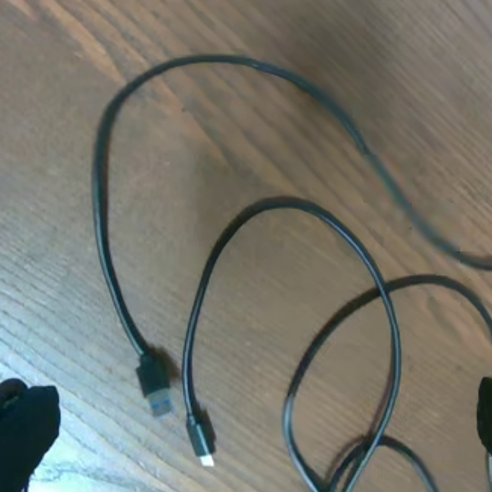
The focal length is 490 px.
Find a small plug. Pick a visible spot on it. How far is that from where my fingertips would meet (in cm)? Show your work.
Where the fingertips would meet: at (265, 407), depth ~ 9.5 cm
Small plug: at (153, 376), depth ~ 28.4 cm
Ahead = object depth - fingertip depth = 28.4 - 9.5 = 18.9 cm
Right of the fingertips ~ -6.7 cm
Down from the fingertips ~ 4.9 cm
Straight-line distance = sqrt(ahead**2 + right**2 + down**2) = sqrt(18.9**2 + (-6.7)**2 + 4.9**2) = 20.6 cm
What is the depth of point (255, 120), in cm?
30.8
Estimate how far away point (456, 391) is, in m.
0.34
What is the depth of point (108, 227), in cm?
28.2
